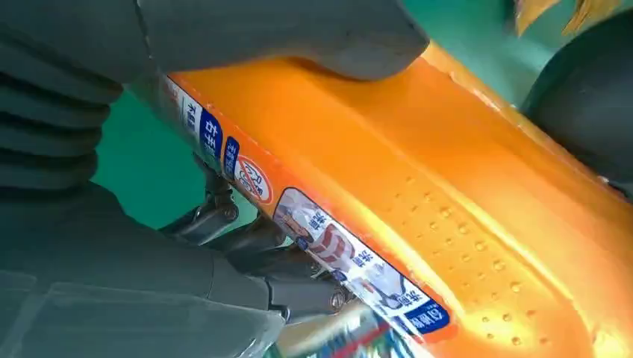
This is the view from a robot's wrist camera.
The photo places the spot at pixel (471, 45) at a depth of 365mm.
The photo places the spot at pixel (470, 24) at a depth of 340mm.
The photo places the spot at pixel (481, 19) at a depth of 343mm.
The photo places the spot at pixel (462, 54) at a depth of 366mm.
The photo places the spot at pixel (514, 84) at a depth of 449mm.
